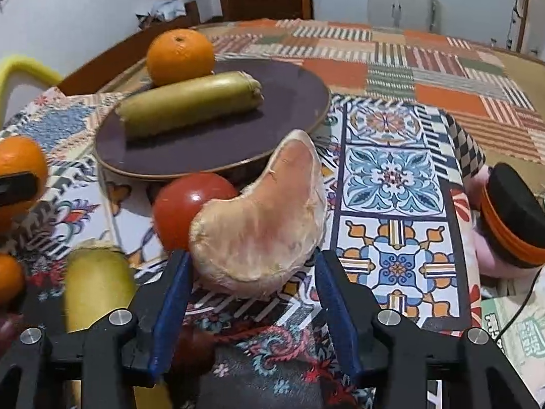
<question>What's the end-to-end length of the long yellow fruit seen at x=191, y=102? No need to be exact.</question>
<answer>11 centimetres</answer>
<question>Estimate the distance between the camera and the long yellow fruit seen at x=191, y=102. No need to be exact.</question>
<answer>23 centimetres</answer>
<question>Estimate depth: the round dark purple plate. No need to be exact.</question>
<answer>25 centimetres</answer>
